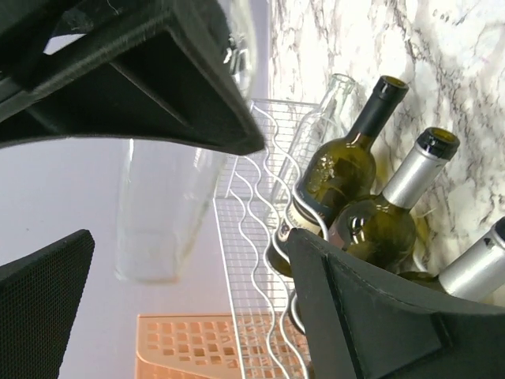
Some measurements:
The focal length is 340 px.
The off-center distance of the wine bottle at (502, 253) from the gripper centerline is 19 centimeters to the right.
Ignoring sideways offset, the wine bottle at (502, 253) is ahead of the fingertips along the tool axis by 2 centimeters.
